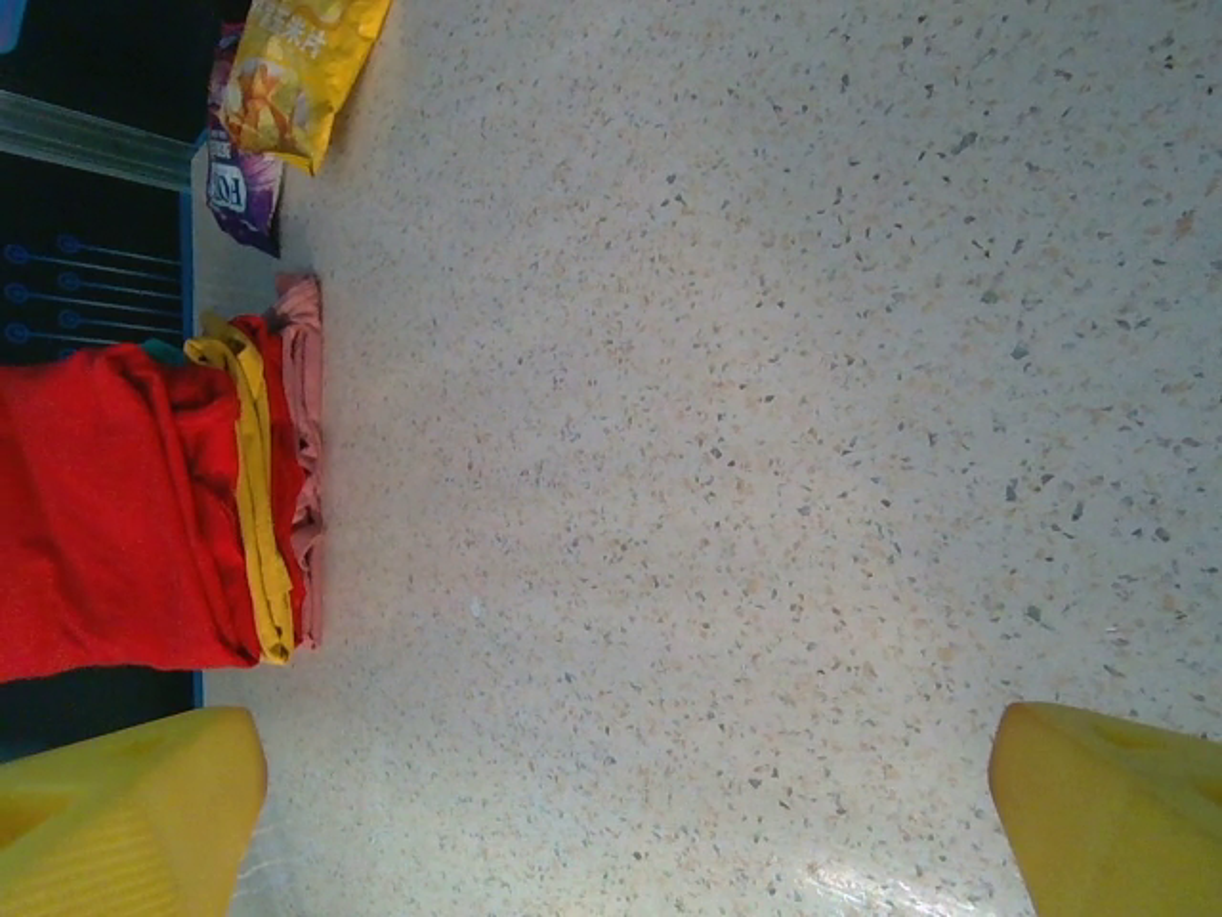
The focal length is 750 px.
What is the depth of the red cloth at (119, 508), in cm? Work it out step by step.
Real size ≈ 19.1 cm
Opposite edges: (109, 347), (129, 664)
Size in pixels = √((129 − 109)² + (664 − 347)²) = 318 px
Distance = focal length × real size / size in pixels = 750 × 19.1 / 318 = 45.0 cm
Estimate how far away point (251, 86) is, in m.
0.48
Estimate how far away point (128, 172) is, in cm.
73.8
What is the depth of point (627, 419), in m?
0.29
